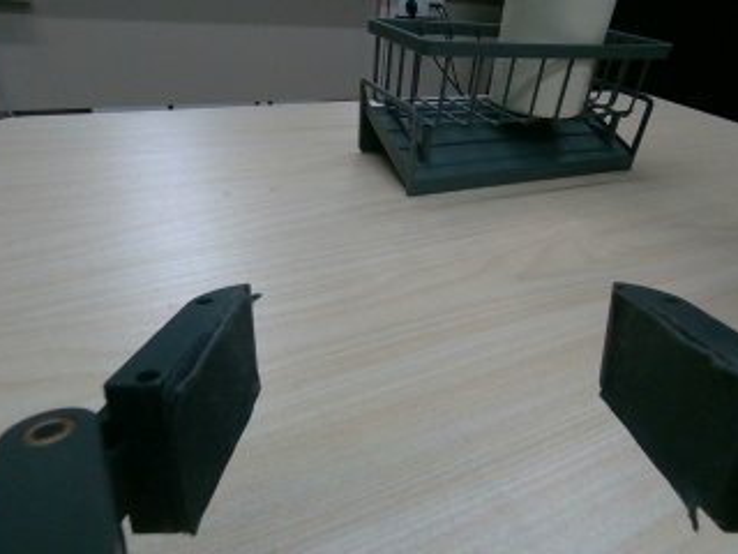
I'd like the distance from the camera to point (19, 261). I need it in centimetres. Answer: That's 28 centimetres.
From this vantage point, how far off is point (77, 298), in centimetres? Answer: Maybe 25 centimetres.
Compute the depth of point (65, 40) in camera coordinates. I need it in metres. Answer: Estimated at 1.45 metres.
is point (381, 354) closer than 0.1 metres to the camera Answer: no
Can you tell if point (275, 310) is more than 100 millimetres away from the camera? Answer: yes
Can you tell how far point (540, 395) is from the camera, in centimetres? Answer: I'd estimate 22 centimetres.
